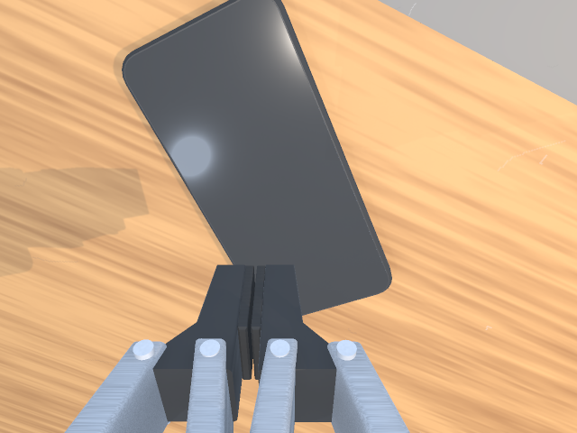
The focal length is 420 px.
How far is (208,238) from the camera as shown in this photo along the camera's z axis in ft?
0.716

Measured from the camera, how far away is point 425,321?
231 millimetres

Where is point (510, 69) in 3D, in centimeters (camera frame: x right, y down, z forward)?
(8.8, -5.9, 16.8)

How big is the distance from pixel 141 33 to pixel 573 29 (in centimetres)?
16.9

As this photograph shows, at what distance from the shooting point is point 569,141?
17.9cm

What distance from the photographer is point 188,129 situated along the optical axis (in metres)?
0.183

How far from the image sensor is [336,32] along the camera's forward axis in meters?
0.167

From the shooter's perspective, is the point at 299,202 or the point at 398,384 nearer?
the point at 299,202

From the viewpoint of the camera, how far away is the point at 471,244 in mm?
206

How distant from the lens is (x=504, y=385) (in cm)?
24.9

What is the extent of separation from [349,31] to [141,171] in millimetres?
114

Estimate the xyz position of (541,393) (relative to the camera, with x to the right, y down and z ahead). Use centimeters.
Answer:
(14.9, 10.5, 24.9)

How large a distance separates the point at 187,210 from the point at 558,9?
17.6 cm

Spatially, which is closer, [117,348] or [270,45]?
[270,45]

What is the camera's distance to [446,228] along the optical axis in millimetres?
203

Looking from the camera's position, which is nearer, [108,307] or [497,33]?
[497,33]

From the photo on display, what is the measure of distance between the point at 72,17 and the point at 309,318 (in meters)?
0.183
